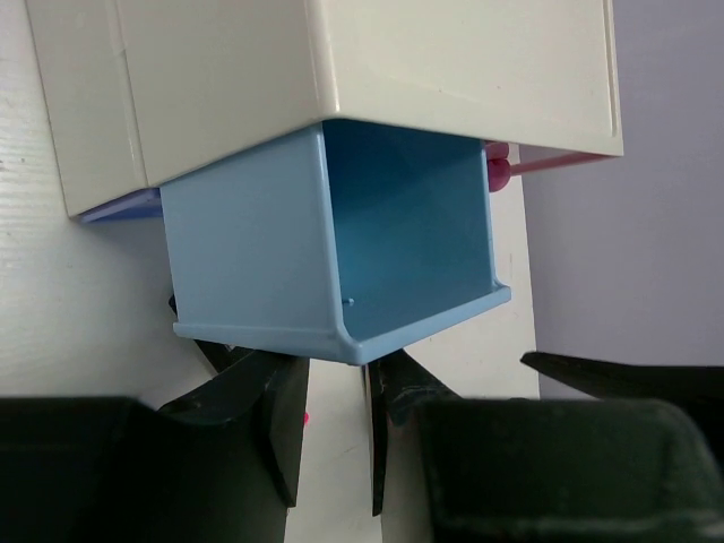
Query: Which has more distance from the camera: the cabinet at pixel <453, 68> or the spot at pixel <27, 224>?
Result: the spot at pixel <27, 224>
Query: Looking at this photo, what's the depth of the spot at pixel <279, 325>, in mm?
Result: 101 millimetres
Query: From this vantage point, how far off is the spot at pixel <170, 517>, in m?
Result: 0.043 metres
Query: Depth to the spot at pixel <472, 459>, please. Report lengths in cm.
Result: 3.1 centimetres
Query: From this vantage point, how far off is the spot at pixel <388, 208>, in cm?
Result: 16.2 centimetres
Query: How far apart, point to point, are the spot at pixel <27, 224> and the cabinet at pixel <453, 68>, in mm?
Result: 171 millimetres
